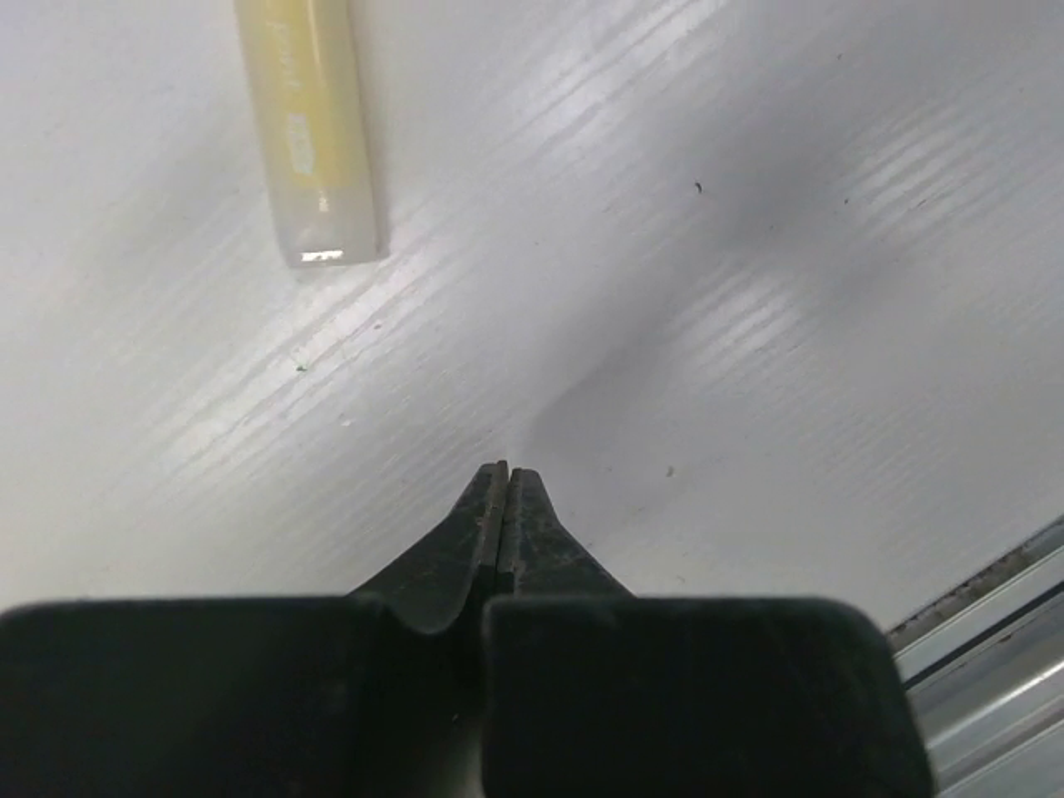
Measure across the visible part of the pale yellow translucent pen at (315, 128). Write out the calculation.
Physical size ≈ 2.3 cm
Opposite edges: (259, 136), (361, 123)
Size in pixels = √((361 - 259)² + (136 - 123)²) = 103 px
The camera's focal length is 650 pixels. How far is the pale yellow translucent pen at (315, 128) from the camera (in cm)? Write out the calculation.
Distance from the camera = focal length × physical size / size in pixels = 650 × 2.3 / 103 = 14.5 cm
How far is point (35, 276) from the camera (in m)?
0.163
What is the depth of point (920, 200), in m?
0.157
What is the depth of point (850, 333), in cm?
16.5
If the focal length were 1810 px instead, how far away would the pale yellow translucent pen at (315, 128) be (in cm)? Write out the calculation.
Distance from the camera = focal length × physical size / size in pixels = 1810 × 2.3 / 103 = 40.4 cm
